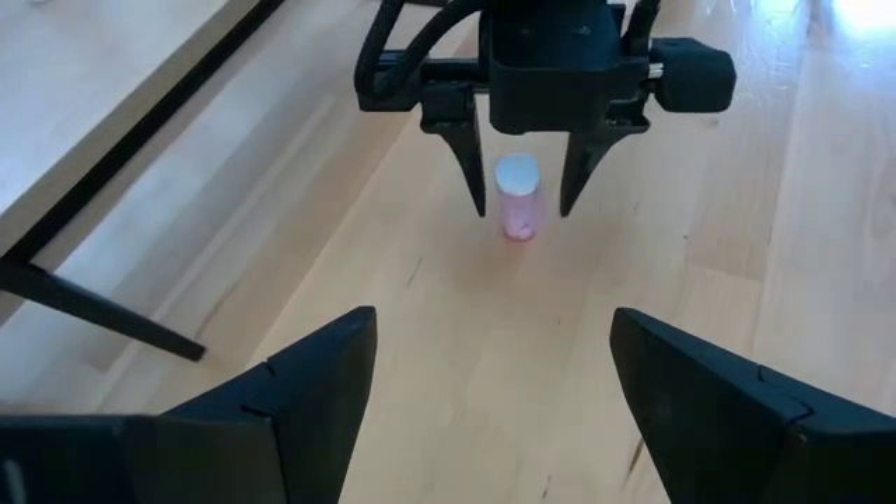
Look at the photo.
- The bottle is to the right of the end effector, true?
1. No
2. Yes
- 2
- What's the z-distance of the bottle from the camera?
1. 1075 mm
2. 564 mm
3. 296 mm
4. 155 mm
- 3
